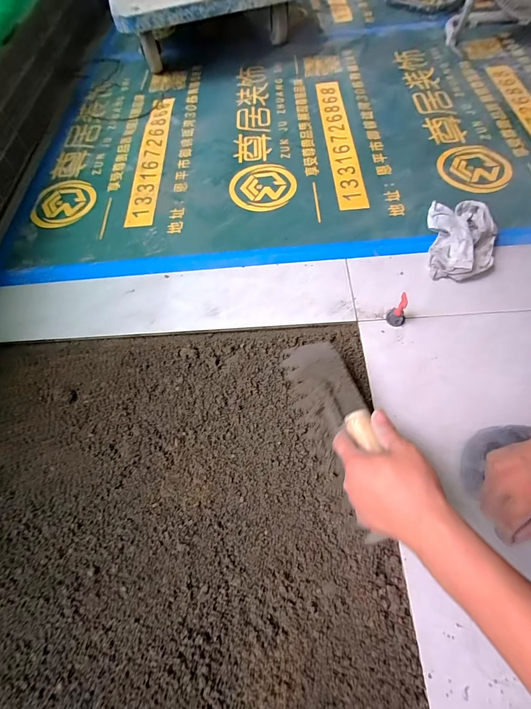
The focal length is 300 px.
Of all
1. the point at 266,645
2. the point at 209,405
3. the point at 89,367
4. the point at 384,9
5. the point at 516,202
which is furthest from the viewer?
the point at 384,9

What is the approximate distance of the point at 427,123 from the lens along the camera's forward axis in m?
0.85

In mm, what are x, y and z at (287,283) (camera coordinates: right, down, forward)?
(44, -136, 617)

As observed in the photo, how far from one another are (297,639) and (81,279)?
72.1cm

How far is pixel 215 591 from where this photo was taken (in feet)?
1.23

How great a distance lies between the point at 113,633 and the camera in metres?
0.36

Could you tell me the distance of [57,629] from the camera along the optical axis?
36.7 cm

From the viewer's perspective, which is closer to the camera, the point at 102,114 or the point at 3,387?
the point at 3,387

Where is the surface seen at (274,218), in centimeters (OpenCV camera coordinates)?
(2.2, -29.9, 71.2)

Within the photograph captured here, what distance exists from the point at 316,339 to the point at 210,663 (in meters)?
0.48

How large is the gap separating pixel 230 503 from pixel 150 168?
82.3 cm

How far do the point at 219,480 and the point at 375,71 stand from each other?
125.2 cm

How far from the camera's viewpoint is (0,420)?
512mm

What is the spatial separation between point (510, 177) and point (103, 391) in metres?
0.98

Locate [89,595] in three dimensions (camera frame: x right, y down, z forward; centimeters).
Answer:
(-23.4, 32.2, 38.2)

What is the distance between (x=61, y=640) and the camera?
0.36m

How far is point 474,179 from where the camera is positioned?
731 millimetres

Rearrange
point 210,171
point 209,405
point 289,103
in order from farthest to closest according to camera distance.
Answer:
point 289,103 > point 210,171 > point 209,405

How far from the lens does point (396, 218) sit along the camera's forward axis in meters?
0.69

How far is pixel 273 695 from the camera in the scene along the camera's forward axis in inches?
12.61

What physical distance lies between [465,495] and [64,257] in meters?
0.87

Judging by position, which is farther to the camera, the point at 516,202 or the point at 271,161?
the point at 271,161

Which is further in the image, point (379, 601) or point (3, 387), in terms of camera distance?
point (3, 387)
